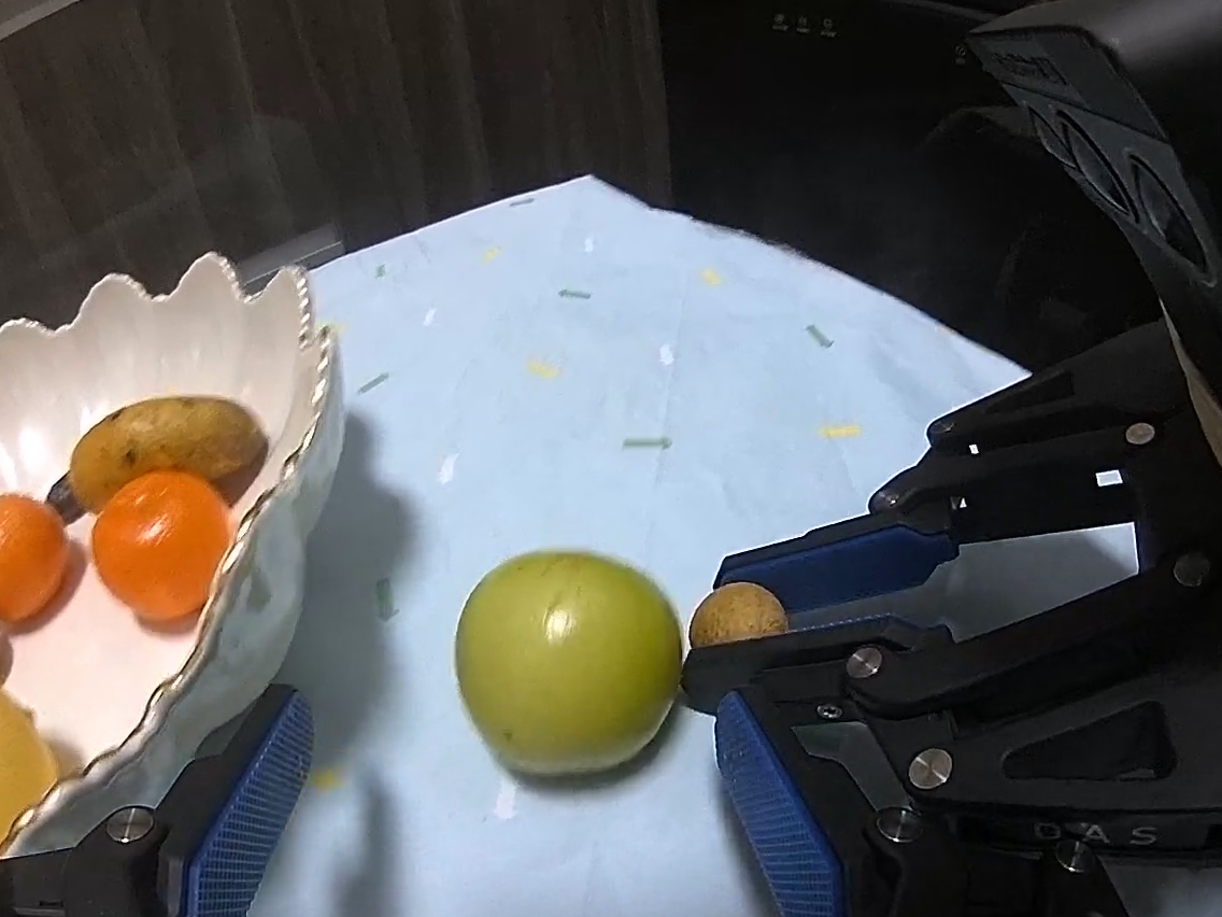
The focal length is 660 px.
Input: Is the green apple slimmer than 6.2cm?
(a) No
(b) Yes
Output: b
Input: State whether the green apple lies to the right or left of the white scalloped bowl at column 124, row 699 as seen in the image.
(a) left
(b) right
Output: b
